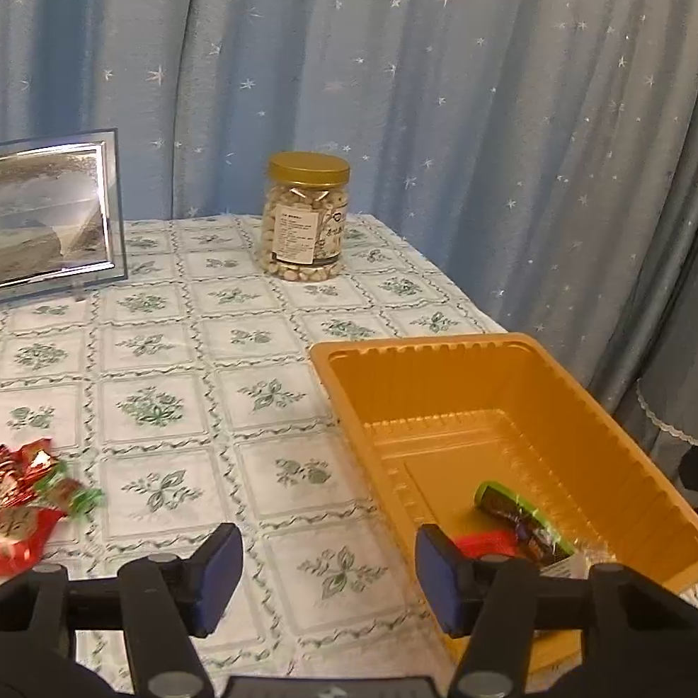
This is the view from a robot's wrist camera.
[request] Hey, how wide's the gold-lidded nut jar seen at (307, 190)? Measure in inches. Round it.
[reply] 4 in.
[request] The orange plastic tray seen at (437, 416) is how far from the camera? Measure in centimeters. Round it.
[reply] 45 cm.
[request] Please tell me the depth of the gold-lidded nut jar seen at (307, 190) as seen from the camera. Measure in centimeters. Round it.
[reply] 55 cm.
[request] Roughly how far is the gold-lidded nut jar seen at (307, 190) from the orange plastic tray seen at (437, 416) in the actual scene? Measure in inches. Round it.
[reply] 11 in.
